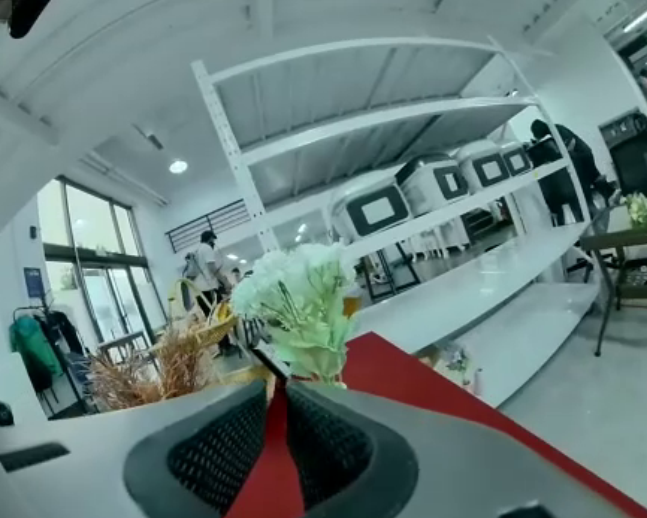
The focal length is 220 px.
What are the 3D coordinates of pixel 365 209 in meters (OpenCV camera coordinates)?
(0.166, -0.193, 0.894)

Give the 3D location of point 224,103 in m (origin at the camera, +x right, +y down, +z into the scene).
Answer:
(-0.420, -0.728, 0.865)

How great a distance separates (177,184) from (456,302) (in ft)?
21.738

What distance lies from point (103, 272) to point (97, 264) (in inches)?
10.06

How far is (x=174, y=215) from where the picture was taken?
202.62 inches

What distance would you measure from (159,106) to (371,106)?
1.610m

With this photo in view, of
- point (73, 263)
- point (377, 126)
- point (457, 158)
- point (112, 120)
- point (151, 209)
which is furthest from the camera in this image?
point (151, 209)

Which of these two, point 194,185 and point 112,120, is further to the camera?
point 194,185

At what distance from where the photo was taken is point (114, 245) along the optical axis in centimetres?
405.4

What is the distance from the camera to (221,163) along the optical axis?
5.437 m

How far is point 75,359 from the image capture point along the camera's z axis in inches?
61.24

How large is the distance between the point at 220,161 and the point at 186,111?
1947mm

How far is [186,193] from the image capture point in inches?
207.19

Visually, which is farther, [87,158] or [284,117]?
[87,158]

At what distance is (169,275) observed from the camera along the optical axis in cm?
498.4

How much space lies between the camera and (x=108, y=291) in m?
3.403

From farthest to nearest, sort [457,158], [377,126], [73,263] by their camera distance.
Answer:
[73,263]
[457,158]
[377,126]

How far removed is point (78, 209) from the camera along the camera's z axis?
306.9 cm

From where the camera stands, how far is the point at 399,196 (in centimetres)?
91.5

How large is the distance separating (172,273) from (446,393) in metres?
6.214

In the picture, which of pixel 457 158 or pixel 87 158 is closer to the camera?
pixel 457 158

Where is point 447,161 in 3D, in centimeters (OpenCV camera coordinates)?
(58.6, -44.7, 98.9)

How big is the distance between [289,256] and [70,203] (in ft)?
19.227
